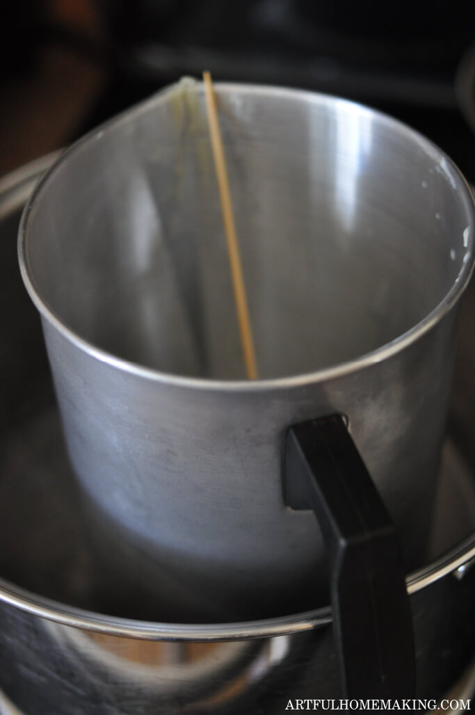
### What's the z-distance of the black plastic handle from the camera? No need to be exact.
~324 millimeters

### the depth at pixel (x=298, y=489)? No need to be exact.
~354 millimeters

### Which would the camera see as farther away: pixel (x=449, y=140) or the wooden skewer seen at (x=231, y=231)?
Pixel (x=449, y=140)

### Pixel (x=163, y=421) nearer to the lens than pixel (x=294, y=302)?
Yes

